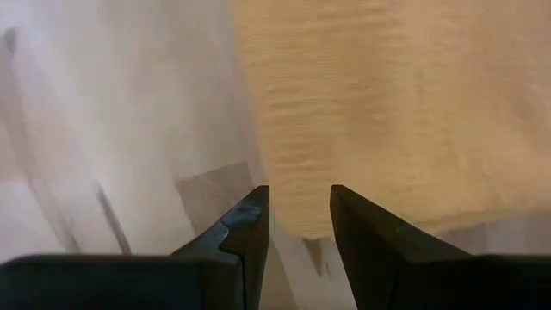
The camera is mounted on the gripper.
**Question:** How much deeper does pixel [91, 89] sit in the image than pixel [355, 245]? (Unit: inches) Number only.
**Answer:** 2.3

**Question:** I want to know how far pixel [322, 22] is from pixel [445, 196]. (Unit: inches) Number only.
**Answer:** 4.1

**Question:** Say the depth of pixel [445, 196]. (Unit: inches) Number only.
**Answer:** 5.4

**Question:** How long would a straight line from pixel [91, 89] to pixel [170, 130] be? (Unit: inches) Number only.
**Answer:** 1.8

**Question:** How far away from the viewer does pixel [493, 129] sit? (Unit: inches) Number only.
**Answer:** 5.1

